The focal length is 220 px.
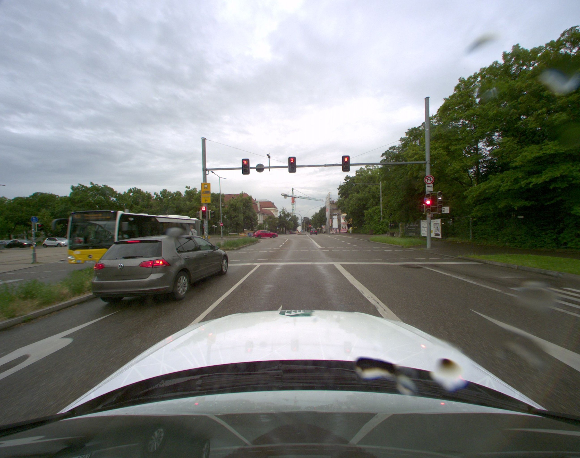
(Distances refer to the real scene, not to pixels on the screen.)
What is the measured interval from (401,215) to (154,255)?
28.9 meters

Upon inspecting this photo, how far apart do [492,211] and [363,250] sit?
7116 mm

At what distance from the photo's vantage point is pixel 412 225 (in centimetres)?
2542

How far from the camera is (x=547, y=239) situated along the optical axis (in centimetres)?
1126

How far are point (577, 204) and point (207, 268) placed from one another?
1563 cm

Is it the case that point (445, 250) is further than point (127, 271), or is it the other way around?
point (445, 250)

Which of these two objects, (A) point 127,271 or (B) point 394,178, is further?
(B) point 394,178

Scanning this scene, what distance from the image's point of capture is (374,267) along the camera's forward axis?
26.5ft

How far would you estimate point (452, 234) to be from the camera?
68.8 feet

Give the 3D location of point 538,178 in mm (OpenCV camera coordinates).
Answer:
(11200, -2243, 9939)

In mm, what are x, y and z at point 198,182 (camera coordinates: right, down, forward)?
(-6385, -2982, 14553)

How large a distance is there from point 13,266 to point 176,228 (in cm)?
941

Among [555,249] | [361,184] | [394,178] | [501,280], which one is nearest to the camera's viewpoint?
[501,280]

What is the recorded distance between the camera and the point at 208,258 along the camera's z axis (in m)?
6.20

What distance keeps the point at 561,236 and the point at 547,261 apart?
4.61m

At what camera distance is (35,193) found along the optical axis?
5083 cm

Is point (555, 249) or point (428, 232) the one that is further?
point (428, 232)

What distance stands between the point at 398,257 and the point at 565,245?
8.44m

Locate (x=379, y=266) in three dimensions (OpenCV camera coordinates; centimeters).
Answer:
(322, 146, 817)

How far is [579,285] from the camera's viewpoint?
5481 millimetres

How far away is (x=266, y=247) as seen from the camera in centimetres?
1801

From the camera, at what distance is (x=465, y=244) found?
15203 millimetres

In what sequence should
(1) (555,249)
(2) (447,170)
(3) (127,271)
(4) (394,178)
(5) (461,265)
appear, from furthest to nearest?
1. (4) (394,178)
2. (2) (447,170)
3. (1) (555,249)
4. (5) (461,265)
5. (3) (127,271)
